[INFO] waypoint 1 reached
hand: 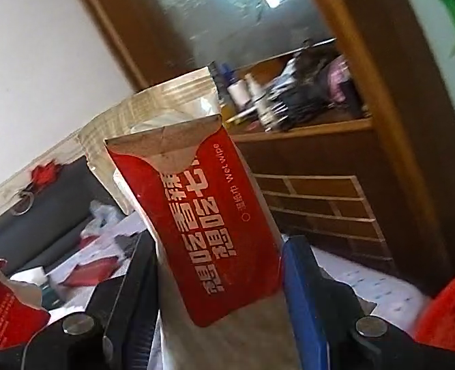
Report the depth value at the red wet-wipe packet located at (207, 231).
12.2 cm.
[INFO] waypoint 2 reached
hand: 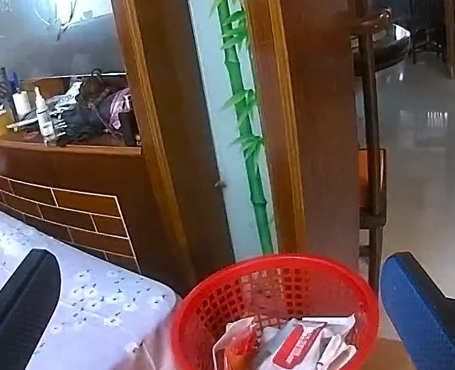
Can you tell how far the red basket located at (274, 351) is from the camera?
42.6 cm.
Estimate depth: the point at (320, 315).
49.6 cm.
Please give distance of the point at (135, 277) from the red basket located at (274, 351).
22.5 cm.
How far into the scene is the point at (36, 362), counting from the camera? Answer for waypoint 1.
6.8 cm.
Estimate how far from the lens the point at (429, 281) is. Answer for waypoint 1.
74.6 cm.
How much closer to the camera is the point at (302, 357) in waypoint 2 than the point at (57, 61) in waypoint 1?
158.7 cm.
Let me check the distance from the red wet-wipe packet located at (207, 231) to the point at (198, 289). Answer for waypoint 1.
1.7 cm.
